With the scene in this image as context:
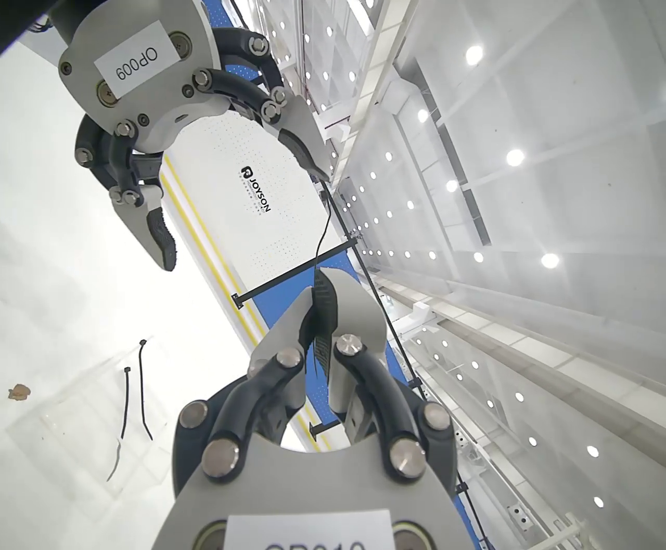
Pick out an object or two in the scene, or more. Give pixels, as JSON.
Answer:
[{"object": "zip tie", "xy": [323, 228]}]

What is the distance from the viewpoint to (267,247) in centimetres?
157.2

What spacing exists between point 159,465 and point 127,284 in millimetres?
199

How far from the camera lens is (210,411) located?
0.072 m

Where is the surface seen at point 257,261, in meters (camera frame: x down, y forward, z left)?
(-0.089, 1.600, 0.399)

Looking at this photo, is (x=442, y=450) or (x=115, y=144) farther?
(x=115, y=144)

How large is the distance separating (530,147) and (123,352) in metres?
4.256

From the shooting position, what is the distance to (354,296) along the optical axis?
0.097 m

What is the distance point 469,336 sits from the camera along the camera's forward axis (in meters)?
5.068

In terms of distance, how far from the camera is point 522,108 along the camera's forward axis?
280.4 cm

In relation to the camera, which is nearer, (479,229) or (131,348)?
(131,348)

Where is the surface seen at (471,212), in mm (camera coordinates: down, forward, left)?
(-1123, 4313, -2652)

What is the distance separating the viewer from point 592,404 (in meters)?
3.143

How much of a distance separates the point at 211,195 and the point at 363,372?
1.549 m

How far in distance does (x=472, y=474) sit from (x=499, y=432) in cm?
101.3

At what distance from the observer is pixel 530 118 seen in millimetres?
2774

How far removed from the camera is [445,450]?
0.064 m

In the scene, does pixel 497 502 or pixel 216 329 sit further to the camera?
pixel 497 502
